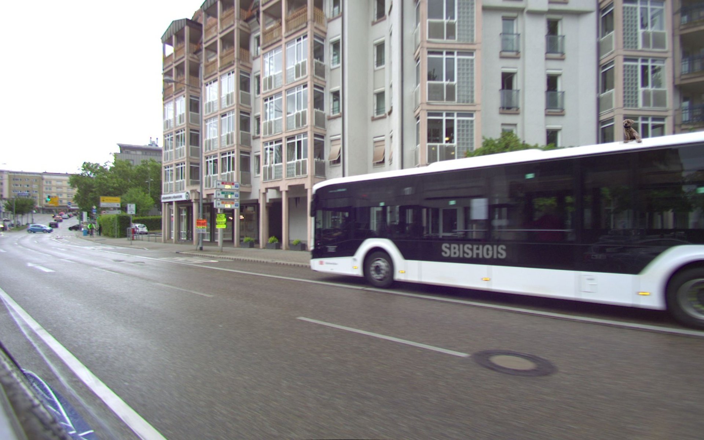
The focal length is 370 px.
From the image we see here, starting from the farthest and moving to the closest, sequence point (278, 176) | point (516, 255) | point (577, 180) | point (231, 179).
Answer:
point (231, 179)
point (278, 176)
point (577, 180)
point (516, 255)

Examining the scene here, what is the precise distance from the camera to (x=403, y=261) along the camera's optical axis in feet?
28.9

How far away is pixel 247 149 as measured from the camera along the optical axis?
26.1 metres

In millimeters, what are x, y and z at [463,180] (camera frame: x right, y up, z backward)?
(2519, 794, -7889)

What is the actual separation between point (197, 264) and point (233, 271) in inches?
148

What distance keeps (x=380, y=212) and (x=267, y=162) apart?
54.4 feet

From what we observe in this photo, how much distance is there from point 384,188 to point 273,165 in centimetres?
1658

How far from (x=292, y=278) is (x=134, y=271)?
6.61 m

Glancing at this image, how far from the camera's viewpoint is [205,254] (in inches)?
895

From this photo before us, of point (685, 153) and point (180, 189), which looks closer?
point (685, 153)

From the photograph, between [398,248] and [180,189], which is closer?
[398,248]

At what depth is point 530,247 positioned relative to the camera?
6.92 metres

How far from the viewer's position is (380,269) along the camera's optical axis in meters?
9.29

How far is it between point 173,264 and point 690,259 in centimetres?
1788

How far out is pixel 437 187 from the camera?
8.35 metres

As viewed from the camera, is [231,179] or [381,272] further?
[231,179]

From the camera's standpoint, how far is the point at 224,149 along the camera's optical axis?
87.1 ft

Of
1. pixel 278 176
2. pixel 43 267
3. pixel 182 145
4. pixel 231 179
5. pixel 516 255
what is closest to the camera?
pixel 516 255

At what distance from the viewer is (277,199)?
24.3 metres

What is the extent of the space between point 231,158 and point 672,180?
24.1 meters

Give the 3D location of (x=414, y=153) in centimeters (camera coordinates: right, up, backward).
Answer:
(329, 310, -1778)

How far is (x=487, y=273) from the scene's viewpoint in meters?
7.35

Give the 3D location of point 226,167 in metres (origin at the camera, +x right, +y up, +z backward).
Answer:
(-8.61, 3.57, -26.25)
